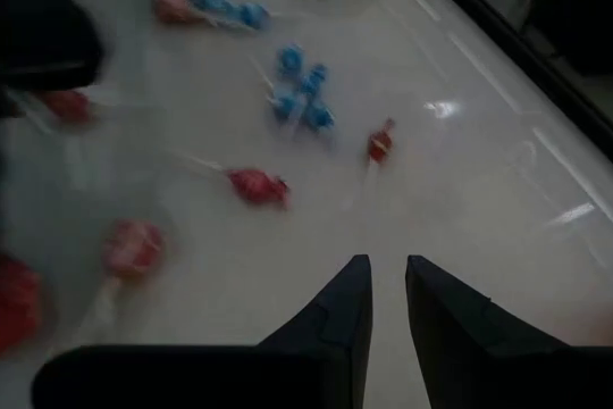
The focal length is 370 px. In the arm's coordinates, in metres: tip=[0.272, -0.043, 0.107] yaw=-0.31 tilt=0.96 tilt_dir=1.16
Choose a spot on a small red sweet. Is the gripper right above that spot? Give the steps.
Small red sweet: at (260, 189)
Spot straight below the gripper: (345, 356)
Gap right in the picture ≈ -0.060 m
Gap up in the picture ≈ 0.098 m
Picture right, in the arm's axes = (cos(yaw), sin(yaw)) = (cos(-0.31), sin(-0.31)) = (0.952, -0.305)
Picture up, in the arm's axes = (-sin(yaw), cos(yaw)) = (0.305, 0.952)
Move = gap right * picture right + gap up * picture up = -0.060 * (0.952, -0.305) + 0.098 * (0.305, 0.952) = (-0.027, 0.112) m
Target = tip + move = (0.272, -0.043) + (-0.027, 0.112) = (0.245, 0.069) m
Distance to move = sqrt((-0.027)^2 + 0.112^2) = 0.115 m
Lined up (within 0.02 m)? 0.115 >= 0.02, so no
